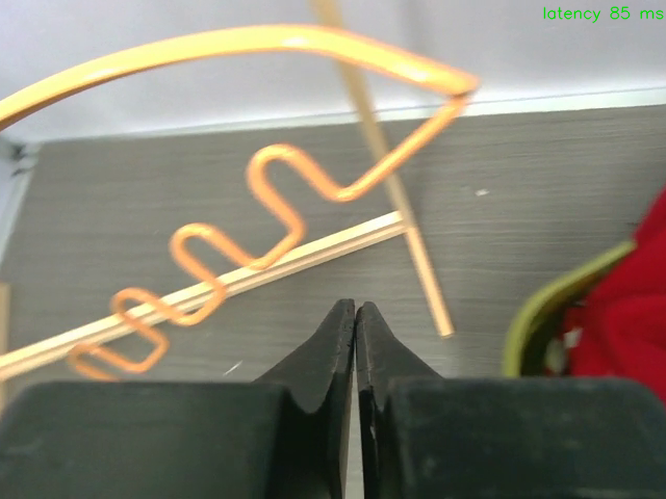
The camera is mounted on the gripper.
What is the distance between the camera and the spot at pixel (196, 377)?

about 548 mm

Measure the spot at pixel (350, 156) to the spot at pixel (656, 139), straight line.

about 352 mm

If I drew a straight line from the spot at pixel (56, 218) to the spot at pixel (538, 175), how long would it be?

about 688 mm

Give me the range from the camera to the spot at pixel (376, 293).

about 513 mm

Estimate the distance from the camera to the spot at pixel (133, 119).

about 701 mm

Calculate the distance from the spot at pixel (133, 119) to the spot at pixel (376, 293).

about 469 mm

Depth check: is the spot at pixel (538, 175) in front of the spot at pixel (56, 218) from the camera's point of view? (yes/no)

yes

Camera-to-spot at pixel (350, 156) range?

about 585 mm

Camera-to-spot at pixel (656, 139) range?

about 471 mm

